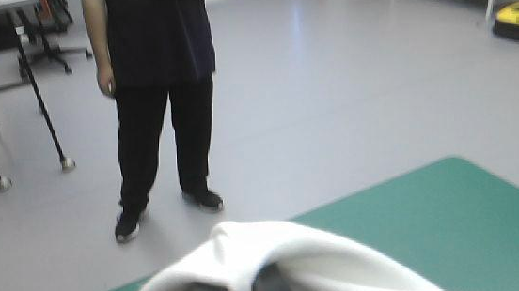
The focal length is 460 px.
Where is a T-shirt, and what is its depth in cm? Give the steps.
Pixel: (159, 28)
Opposite edges: (108, 27), (205, 10)
Apparent span = sqrt((205 - 108)^2 + (27 - 10)^2) = 98 px
True span ≈ 35.4 cm
Distance from the camera = focal length * true span / apparent span = 460 * 35.4 / 98 = 166.2 cm
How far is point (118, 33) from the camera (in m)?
1.591
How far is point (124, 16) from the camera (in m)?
1.557
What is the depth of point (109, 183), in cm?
251.1
